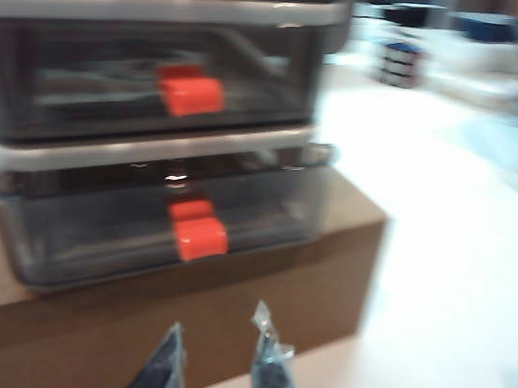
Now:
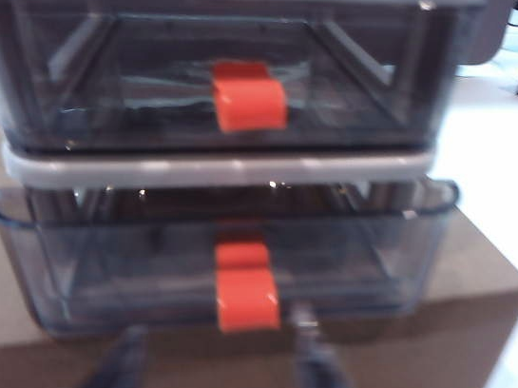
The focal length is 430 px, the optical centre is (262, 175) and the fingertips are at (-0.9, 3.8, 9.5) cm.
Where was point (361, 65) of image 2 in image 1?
[260, 65]
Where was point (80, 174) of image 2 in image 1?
[58, 157]
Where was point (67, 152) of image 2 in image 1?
[44, 140]
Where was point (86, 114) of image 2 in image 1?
[60, 108]
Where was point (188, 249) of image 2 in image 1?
[147, 212]
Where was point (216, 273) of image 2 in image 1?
[172, 224]
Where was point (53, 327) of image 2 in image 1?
[39, 284]
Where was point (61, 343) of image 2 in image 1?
[44, 298]
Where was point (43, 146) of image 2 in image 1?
[24, 137]
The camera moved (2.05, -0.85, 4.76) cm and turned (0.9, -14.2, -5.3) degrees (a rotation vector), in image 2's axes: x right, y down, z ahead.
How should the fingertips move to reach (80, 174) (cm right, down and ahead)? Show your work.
Match in image 1: (58, 157)
Lens distortion: small
Corrected for the turn = (58, 157) rotated by (-0.9, 14.2, 5.3) degrees = (179, 152)
Shift in x = 179 - 80 = 99 px
Pixels from centre = 179 - 262 = -83 px
Depth = (focal length * move right - pixels from centre * move ahead) / shift = (430 * 2.05 - (-83) * 4.76) / 99 = (881.5 - (-395.08)) / 99 = 1276.58 / 99 = 12.9 cm
Right of the camera = (x - centre x) * depth / focal length = (80 - 262) * 12.9 / 430 = -5.5 cm
Down from the camera = (y - centre y) * depth / focal length = (174 - 175) * 12.9 / 430 = 0.0 cm
Offset = (right, down, depth) - fingertips = (-5.5, 0.0, 12.9) - (-0.9, 3.8, 9.5) = (-4.6, -3.8, 3.4) cm
Would the fingertips close on that exact spot? no
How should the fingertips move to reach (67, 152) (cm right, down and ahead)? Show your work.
Match in image 1: (44, 140)
Lens distortion: small
Corrected for the turn = (44, 140) rotated by (-0.9, 14.2, 5.3) degrees = (169, 136)
Shift in x = 169 - 67 = 102 px
Pixels from centre = 169 - 262 = -93 px
Depth = (focal length * move right - pixels from centre * move ahead) / shift = (430 * 2.05 - (-93) * 4.76) / 102 = (881.5 - (-442.68)) / 102 = 1324.18 / 102 = 13.0 cm
Right of the camera = (x - centre x) * depth / focal length = (67 - 262) * 13.0 / 430 = -5.9 cm
Down from the camera = (y - centre y) * depth / focal length = (152 - 175) * 13.0 / 430 = -0.7 cm
Offset = (right, down, depth) - fingertips = (-5.9, -0.7, 13.0) - (-0.9, 3.8, 9.5) = (-5.0, -4.5, 3.5) cm
Would the fingertips close on that exact spot? no
